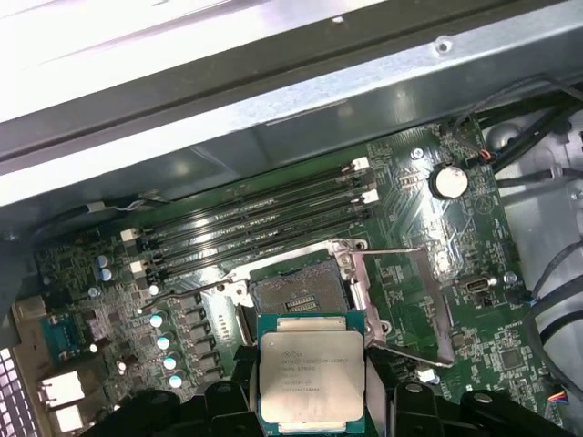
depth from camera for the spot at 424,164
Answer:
23.5 cm.
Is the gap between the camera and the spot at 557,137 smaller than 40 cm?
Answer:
yep
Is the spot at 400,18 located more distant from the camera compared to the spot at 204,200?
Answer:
nope
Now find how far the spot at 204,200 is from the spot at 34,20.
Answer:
Close to 18.1 cm.
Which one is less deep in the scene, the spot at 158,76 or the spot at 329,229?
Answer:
the spot at 158,76
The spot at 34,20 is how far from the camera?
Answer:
25.3 cm.
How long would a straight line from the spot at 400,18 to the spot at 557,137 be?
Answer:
Approximately 23.3 cm.
